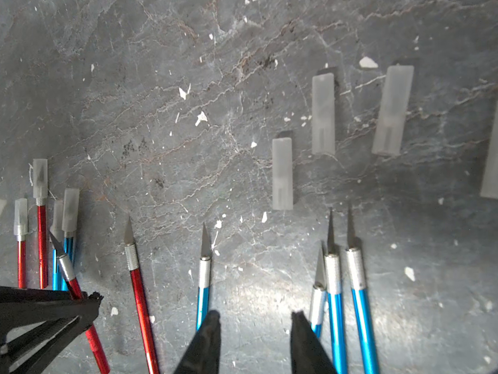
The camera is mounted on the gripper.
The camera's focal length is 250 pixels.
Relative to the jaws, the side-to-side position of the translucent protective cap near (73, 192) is 185 millimeters to the left.
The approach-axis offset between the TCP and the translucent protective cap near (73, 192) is 154 millimeters.
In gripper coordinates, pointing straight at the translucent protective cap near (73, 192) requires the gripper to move down.
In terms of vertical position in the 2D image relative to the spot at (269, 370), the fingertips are further up.
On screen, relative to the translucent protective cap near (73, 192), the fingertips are lower.
